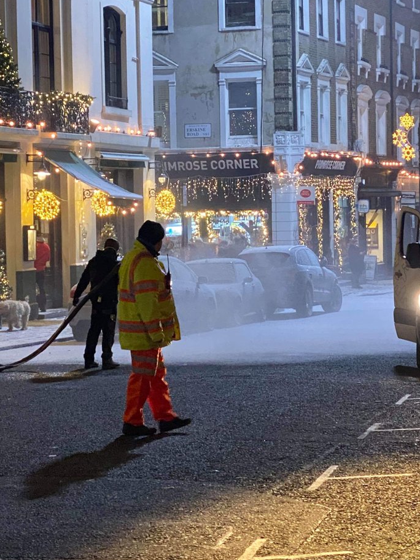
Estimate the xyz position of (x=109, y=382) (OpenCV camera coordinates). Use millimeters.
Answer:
(-1127, 1154, 14295)

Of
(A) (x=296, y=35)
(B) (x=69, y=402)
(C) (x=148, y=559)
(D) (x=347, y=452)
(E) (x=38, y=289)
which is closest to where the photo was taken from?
(C) (x=148, y=559)

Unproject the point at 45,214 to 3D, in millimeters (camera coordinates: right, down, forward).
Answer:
(-3463, -1373, 26700)

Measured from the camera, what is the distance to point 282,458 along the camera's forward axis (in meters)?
9.13

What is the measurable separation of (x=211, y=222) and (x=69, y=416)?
31282mm

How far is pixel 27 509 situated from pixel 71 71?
21.8 metres

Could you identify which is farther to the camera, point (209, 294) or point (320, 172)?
point (320, 172)

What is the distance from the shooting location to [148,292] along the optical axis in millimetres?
10334

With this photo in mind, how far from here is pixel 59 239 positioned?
28.7 metres

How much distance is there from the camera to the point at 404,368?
49.8ft

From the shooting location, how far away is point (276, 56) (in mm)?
40556

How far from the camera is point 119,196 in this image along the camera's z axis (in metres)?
28.2

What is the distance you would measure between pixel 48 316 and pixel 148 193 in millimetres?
6998

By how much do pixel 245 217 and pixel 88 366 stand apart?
26551 millimetres

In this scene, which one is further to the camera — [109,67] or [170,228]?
[170,228]

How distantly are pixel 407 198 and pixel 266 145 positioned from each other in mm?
11461

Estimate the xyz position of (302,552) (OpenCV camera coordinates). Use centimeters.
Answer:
(47, 140, 656)

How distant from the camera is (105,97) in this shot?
30.6 metres

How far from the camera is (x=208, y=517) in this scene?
7324 millimetres

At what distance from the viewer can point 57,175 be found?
28.5 meters

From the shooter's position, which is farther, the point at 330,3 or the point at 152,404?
the point at 330,3

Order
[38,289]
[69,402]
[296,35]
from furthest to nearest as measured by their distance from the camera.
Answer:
[296,35], [38,289], [69,402]

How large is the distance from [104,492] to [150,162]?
82.2 feet
